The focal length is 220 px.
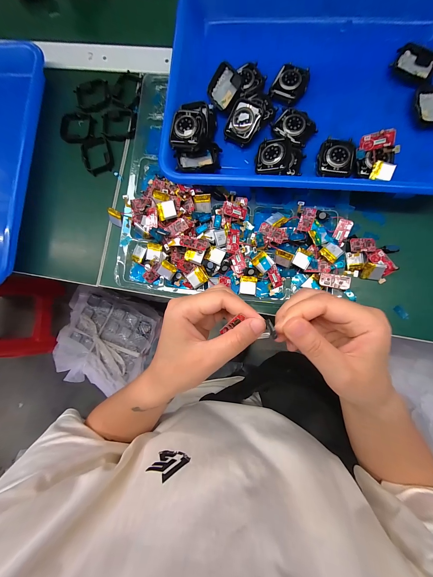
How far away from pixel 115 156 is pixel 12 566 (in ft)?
1.209

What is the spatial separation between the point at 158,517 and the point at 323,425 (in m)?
0.224

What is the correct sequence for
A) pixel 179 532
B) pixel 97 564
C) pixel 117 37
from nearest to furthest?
1. pixel 97 564
2. pixel 179 532
3. pixel 117 37

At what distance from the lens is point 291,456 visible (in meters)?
0.224

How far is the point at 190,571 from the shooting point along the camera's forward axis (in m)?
0.134

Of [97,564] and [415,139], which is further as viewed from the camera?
[415,139]

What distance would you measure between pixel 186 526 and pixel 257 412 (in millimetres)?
159

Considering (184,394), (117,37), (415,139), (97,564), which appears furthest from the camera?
(117,37)

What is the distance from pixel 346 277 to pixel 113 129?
0.346m

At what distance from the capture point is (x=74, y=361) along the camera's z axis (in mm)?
839

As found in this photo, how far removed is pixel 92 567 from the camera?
5.01 inches

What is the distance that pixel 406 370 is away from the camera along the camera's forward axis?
1.631 feet

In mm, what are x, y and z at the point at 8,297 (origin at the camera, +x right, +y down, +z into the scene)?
(-1176, 53, 1239)

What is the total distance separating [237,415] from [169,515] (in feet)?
0.460

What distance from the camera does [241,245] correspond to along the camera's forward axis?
0.821 ft

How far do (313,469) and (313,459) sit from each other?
1.1cm

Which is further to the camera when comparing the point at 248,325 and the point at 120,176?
the point at 120,176

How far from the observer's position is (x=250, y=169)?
9.99 inches

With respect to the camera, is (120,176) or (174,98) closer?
(174,98)

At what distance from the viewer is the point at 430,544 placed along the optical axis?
0.165 m

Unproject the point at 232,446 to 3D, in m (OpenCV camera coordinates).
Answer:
(0.017, 0.167, 0.230)

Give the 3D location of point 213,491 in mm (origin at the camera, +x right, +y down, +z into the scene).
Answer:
(-2, 170, 183)

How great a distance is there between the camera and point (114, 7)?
3.210 ft
